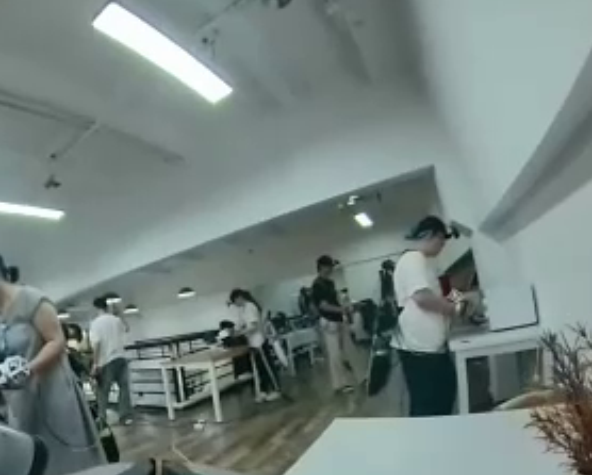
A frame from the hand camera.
The distance from the camera to the point at <414, 173> is 3.3 m.
The range from the camera to the point at <448, 397> is 1.9 m.
In this photo, of the point at <81, 461> and the point at <145, 175>, the more distant one is the point at <145, 175>.
The distance separating the point at <162, 388> and the point at <414, 173> is roughly 3.8 m.
